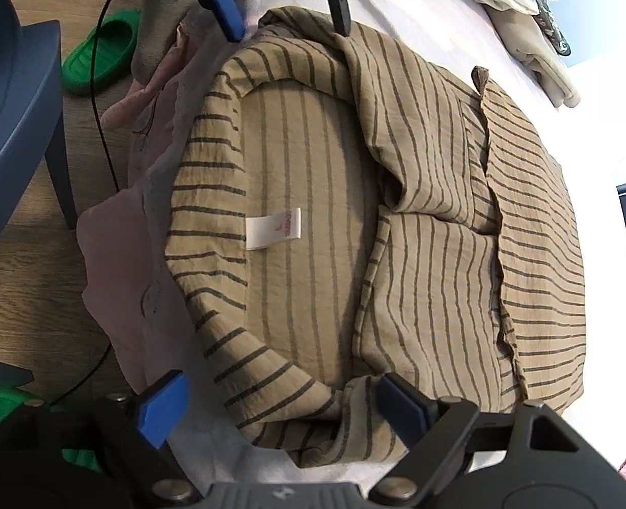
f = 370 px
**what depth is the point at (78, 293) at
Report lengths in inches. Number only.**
21.2

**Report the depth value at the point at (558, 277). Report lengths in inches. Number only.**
12.6

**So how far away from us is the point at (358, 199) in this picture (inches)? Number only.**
8.1

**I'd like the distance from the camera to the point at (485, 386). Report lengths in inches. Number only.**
8.0

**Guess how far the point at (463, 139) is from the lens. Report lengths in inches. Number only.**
9.5

